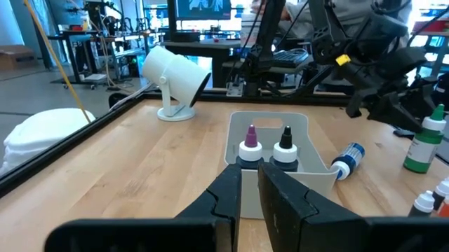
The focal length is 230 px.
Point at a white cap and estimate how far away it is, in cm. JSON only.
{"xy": [424, 200], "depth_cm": 27.7}
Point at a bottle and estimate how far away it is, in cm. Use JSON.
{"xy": [283, 159], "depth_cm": 26.8}
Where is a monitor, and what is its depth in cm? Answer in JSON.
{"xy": [193, 10], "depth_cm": 123.7}
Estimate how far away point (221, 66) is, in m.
1.17
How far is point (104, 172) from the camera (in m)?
0.40
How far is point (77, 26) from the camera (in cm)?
349.9
